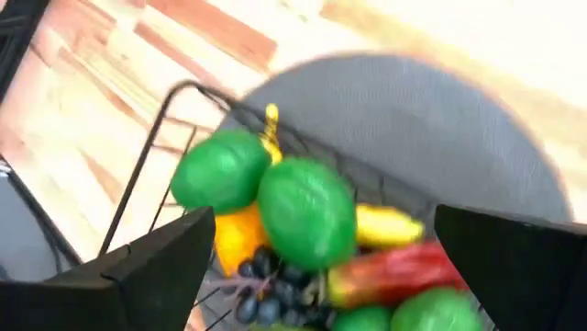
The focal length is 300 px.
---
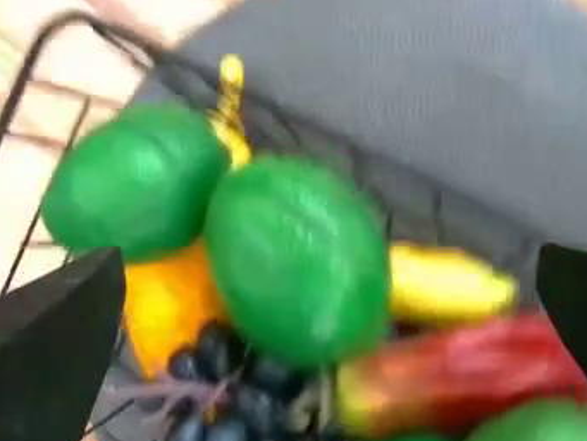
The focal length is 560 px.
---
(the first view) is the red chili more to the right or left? Right
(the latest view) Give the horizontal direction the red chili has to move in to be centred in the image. Left
